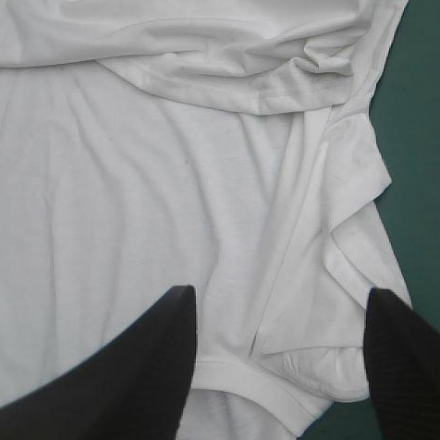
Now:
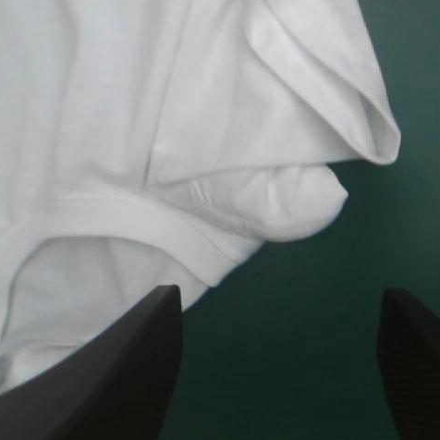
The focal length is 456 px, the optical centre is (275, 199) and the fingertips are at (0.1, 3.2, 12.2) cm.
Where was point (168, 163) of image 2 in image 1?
[269, 340]
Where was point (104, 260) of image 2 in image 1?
[223, 410]
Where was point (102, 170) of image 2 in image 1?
[225, 342]
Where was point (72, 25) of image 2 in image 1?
[216, 245]
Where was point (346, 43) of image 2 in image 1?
[383, 268]
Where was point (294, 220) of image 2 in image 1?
[353, 386]
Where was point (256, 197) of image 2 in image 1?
[328, 368]
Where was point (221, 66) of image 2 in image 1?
[306, 278]
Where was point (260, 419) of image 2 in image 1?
out of view
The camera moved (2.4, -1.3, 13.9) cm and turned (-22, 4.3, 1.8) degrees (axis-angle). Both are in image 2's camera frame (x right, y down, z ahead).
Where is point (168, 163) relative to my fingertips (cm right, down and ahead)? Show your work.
Same point in image 1: (269, 340)
Lens distortion: small
Corrected for the turn = (269, 340) rotated by (22, -4.3, -1.8) degrees = (237, 161)
Shift in x = 237 - 168 = 69 px
Pixels from centre = 237 - 275 = -38 px
Depth = (focal length * move right - pixels from centre * move ahead) / shift = (456 * 2.4 - (-38) * 13.9) / 69 = (1094.4 - (-528.2)) / 69 = 1622.6 / 69 = 23.5 cm
Right of the camera = (x - centre x) * depth / focal length = (168 - 275) * 23.5 / 456 = -5.5 cm
Down from the camera = (y - centre y) * depth / focal length = (163 - 199) * 23.5 / 456 = -1.9 cm
From the fingertips = (right, down, depth) - fingertips = (-5.5, -1.9, 23.5) - (0.1, 3.2, 12.2) = (-5.6, -5.1, 11.3) cm
Between the fingers? no
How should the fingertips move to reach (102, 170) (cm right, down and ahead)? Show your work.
Same point in image 1: (225, 342)
Lens distortion: small
Corrected for the turn = (225, 342) rotated by (22, -4.3, -1.8) degrees = (194, 165)
Shift in x = 194 - 102 = 92 px
Pixels from centre = 194 - 275 = -81 px
Depth = (focal length * move right - pixels from centre * move ahead) / shift = (456 * 2.4 - (-81) * 13.9) / 92 = (1094.4 - (-1125.9)) / 92 = 2220.3 / 92 = 24.1 cm
Right of the camera = (x - centre x) * depth / focal length = (102 - 275) * 24.1 / 456 = -9.1 cm
Down from the camera = (y - centre y) * depth / focal length = (170 - 199) * 24.1 / 456 = -1.5 cm
From the fingertips = (right, down, depth) - fingertips = (-9.1, -1.5, 24.1) - (0.1, 3.2, 12.2) = (-9.2, -4.7, 11.9) cm
Between the fingers? no
